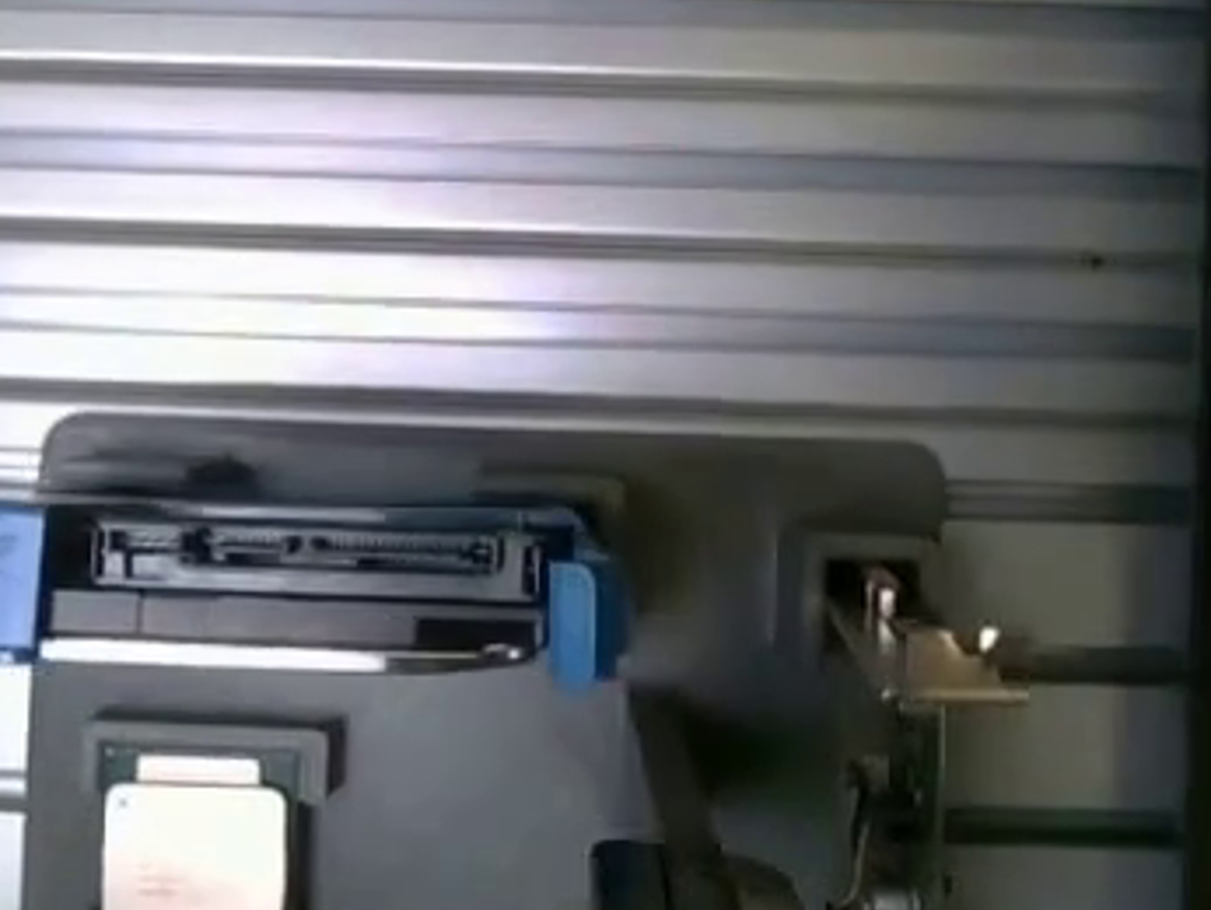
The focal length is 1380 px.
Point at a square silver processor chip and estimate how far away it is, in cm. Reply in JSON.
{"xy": [190, 848], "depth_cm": 31.3}
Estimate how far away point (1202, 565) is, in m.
0.321
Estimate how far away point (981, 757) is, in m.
0.335
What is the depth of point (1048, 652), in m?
0.337
